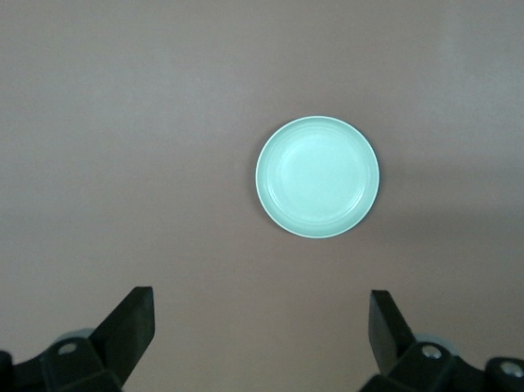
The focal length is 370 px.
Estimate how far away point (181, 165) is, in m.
0.622
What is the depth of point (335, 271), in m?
0.636
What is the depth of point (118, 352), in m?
0.118
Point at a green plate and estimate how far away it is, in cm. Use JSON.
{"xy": [317, 172], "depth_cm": 61.1}
